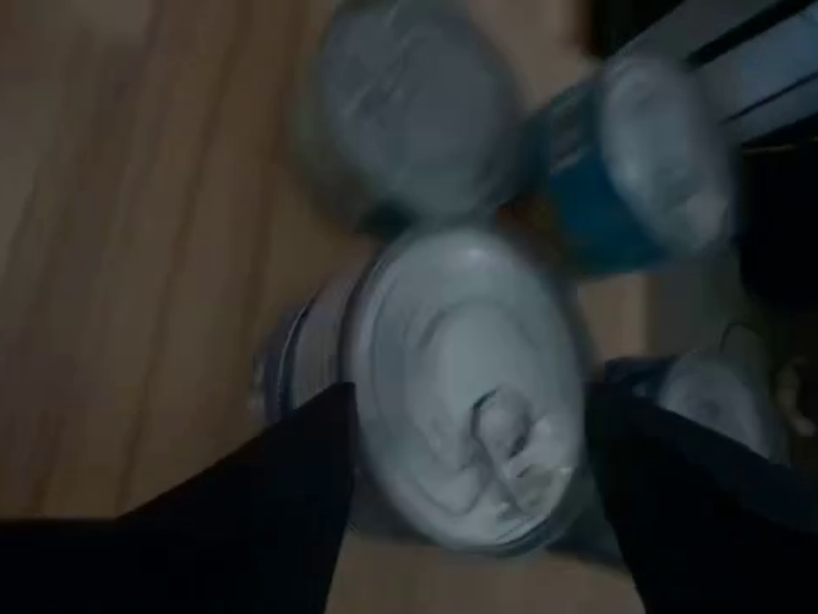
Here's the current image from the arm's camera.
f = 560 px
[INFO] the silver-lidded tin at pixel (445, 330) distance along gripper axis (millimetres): 40
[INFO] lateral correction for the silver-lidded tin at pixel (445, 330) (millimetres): 3 to the left
